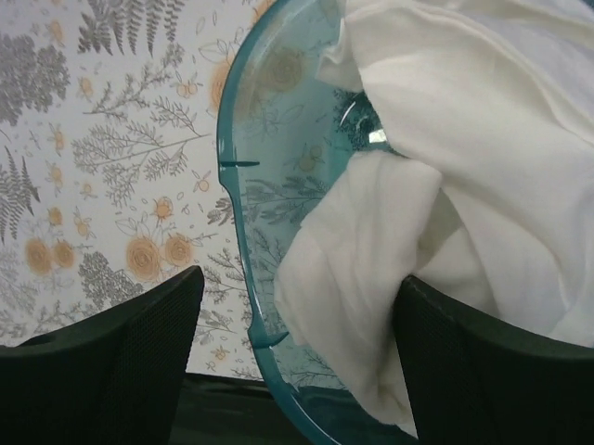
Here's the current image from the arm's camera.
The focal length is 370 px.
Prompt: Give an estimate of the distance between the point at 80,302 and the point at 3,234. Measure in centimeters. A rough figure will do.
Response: About 13 cm.

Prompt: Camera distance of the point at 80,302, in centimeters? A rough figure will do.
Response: About 37 cm.

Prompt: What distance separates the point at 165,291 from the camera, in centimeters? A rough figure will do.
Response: About 11 cm.

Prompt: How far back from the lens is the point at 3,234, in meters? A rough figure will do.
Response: About 0.40 m.

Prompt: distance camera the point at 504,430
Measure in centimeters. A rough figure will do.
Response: About 7 cm.

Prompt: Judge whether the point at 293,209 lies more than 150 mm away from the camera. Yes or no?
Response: Yes.

